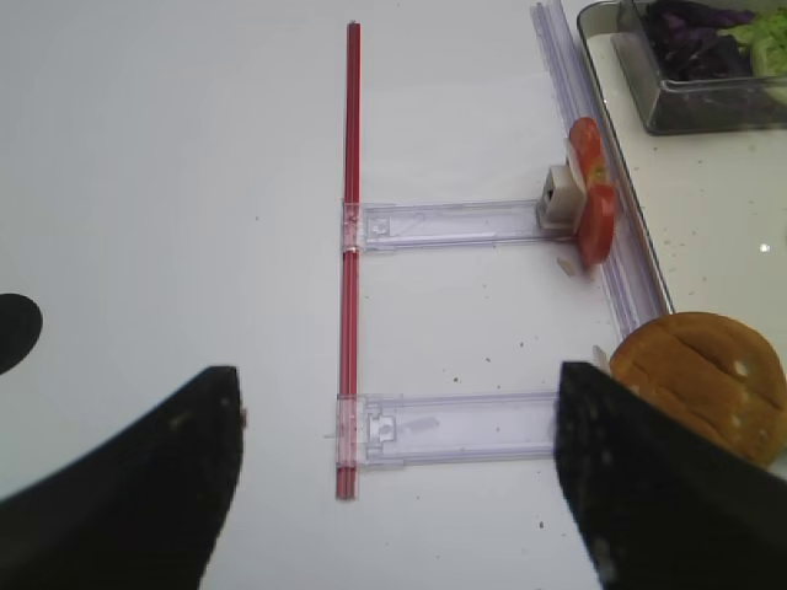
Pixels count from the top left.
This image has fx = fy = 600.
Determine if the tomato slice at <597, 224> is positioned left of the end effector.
no
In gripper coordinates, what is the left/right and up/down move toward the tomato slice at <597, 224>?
right: 11.6 cm, down: 3.3 cm
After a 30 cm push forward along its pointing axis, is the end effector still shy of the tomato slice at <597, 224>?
no
